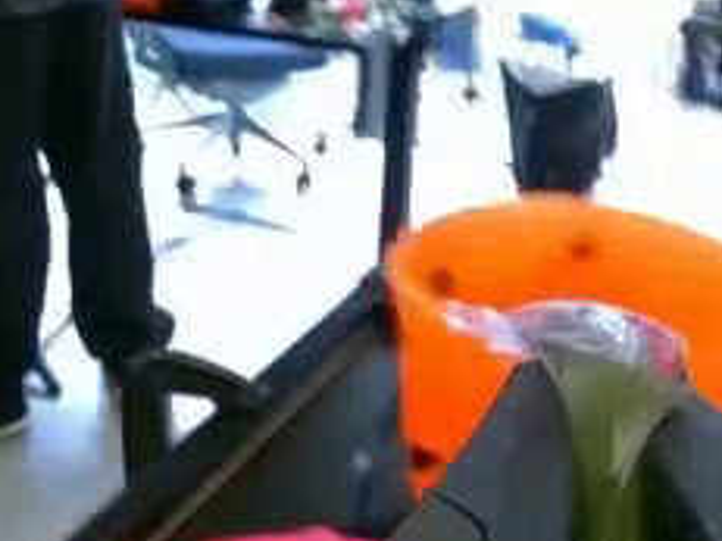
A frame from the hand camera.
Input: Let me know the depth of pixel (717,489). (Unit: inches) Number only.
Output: 2.8
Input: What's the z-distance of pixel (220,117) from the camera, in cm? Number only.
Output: 347.9
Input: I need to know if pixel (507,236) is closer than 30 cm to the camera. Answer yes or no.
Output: no
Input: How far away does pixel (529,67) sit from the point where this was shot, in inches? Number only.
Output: 124.4
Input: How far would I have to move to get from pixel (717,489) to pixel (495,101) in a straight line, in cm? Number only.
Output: 332.2
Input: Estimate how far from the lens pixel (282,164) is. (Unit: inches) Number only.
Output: 135.2
